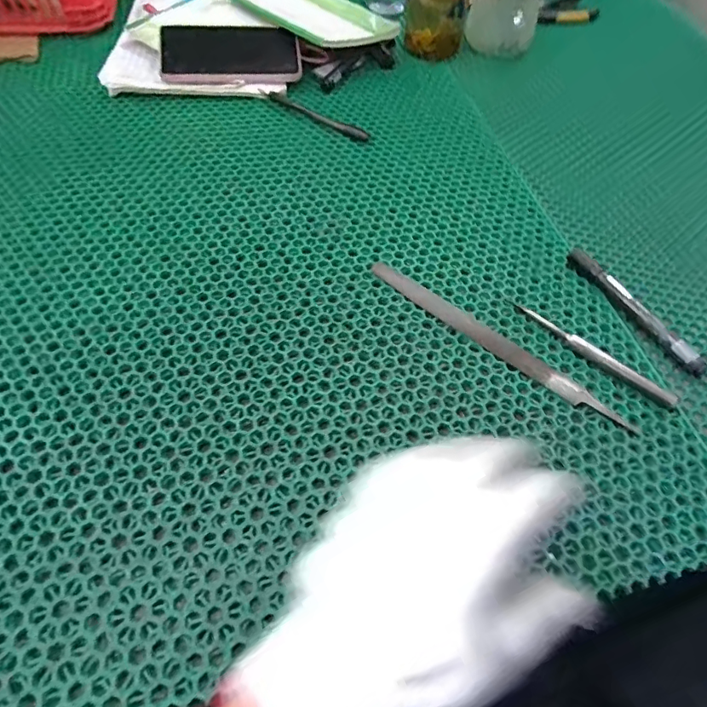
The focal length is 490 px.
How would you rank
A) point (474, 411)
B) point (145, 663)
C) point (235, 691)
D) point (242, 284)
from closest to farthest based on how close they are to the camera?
1. point (235, 691)
2. point (145, 663)
3. point (474, 411)
4. point (242, 284)

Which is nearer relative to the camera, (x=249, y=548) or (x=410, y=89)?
(x=249, y=548)

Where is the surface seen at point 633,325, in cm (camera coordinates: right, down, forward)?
(24.0, -2.4, 42.2)

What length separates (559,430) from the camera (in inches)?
14.13

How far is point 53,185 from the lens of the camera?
482 millimetres

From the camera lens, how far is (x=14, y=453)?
32.5 cm

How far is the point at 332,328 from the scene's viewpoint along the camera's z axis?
15.75 inches

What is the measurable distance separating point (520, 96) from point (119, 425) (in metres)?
0.623

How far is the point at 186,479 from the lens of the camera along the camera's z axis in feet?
1.058

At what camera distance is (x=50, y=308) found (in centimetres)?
39.5

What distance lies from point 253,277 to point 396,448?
196mm

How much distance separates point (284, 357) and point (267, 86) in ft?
1.260

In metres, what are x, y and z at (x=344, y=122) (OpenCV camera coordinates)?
(-0.010, -0.268, 0.571)

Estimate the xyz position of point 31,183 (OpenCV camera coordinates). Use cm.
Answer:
(-31.4, -16.6, 48.0)

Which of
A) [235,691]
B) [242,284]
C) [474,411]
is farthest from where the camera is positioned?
[242,284]

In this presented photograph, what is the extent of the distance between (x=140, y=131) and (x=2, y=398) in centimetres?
33.5

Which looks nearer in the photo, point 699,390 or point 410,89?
point 699,390

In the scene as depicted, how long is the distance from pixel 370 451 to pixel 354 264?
0.180m

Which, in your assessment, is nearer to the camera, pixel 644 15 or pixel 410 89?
pixel 410 89

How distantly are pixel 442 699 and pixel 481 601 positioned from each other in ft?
0.122

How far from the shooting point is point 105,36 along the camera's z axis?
660 mm

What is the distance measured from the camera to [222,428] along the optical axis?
344 mm

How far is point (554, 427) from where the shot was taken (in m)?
0.360
